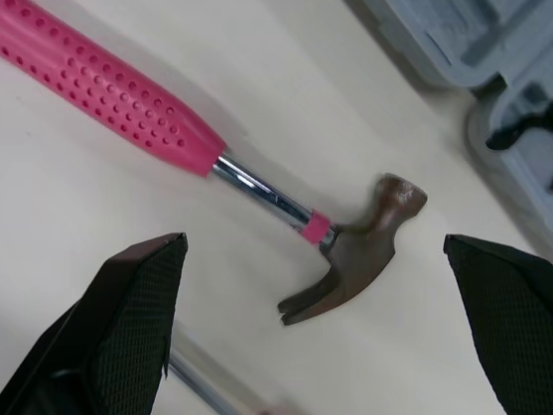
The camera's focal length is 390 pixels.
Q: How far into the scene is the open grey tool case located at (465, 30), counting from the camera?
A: 0.138 meters
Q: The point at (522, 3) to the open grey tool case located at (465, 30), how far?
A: 0.021 meters
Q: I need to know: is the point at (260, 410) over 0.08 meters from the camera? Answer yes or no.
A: Yes
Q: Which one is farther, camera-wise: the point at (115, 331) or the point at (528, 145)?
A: The point at (528, 145)
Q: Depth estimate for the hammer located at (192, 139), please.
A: 0.132 meters
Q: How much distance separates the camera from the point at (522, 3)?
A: 0.134 meters
